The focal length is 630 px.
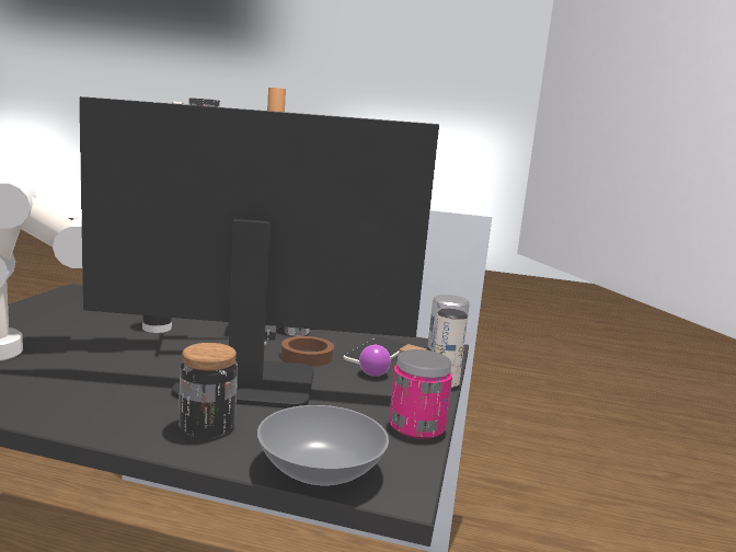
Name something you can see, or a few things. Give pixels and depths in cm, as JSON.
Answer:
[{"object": "bowl", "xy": [322, 443], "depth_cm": 86.2}, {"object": "jar", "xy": [421, 393], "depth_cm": 89.9}, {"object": "monitor", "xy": [255, 225], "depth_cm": 96.4}]

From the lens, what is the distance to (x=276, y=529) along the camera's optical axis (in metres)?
1.767

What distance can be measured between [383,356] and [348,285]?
171 millimetres

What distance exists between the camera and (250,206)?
0.984 meters

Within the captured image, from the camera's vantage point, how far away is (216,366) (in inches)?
32.98

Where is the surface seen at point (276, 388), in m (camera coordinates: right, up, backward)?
(-0.150, -0.184, -1.022)

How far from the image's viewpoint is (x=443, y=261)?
157.0 centimetres

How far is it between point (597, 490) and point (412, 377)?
1.546 meters

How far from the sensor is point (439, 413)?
91.5 cm

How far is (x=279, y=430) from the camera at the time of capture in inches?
33.19

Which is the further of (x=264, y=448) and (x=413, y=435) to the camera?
(x=413, y=435)

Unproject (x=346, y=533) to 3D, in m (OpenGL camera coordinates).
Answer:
(-0.061, -0.732, -1.782)

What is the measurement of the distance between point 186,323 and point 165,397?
370mm

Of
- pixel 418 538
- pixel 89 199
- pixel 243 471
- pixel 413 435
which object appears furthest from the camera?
pixel 89 199

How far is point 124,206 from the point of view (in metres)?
0.981

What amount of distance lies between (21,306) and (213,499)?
85.5cm

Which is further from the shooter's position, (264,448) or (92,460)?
(92,460)

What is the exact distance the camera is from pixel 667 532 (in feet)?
6.401
